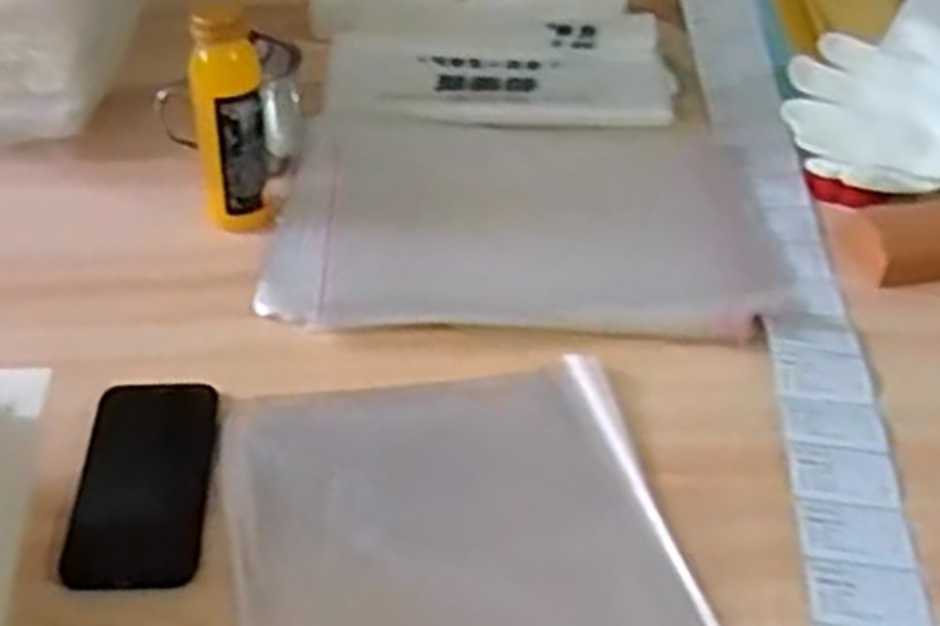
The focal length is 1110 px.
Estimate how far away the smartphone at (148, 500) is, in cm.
65.7
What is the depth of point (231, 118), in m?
0.80
